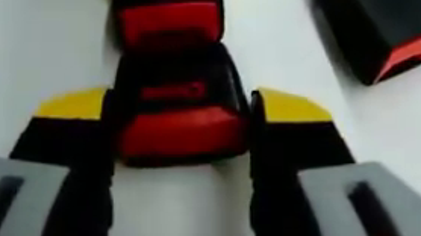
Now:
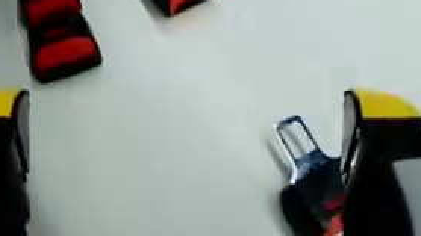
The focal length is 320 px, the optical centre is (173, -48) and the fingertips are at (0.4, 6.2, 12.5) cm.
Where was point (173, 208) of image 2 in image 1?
out of view
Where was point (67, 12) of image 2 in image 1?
[195, 40]
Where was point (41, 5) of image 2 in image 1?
[149, 17]
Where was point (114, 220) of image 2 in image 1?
out of view
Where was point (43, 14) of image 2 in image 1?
[150, 32]
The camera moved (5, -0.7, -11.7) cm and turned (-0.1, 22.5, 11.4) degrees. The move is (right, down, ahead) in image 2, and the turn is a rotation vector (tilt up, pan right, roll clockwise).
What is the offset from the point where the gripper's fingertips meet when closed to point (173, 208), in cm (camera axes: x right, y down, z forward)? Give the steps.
Same point in image 1: out of view, so can't triangulate
Depth ≈ 14.1 cm
Right of the camera ≈ 0.0 cm
Down from the camera ≈ 14.8 cm
Offset = (right, down, depth) - fingertips = (0.0, 14.8, 14.1) - (0.4, 6.2, 12.5) = (-0.4, 8.6, 1.6) cm
Would the fingertips close on that exact spot? no
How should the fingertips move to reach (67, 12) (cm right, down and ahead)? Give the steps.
Same point in image 1: (195, 40)
Lens distortion: small
Without the rotation = (195, 40) rotated by (0.1, -22.5, -11.4) degrees = (85, 50)
Shift in y = 50 - 12 = 38 px
Pixels from centre = 50 - (-48) = 98 px
Depth = (focal length · move down - pixels from centre · move ahead) / shift = (320 · (-0.7) - 98 · (-11.7)) / 38 = (-224 - (-1146.6)) / 38 = 922.6 / 38 = 24.3 cm
Right of the camera ≈ -8.5 cm
Down from the camera ≈ 4.8 cm
Offset = (right, down, depth) - fingertips = (-8.5, 4.8, 24.3) - (0.4, 6.2, 12.5) = (-8.9, -1.4, 11.8) cm
Would the fingertips close on that exact spot? no
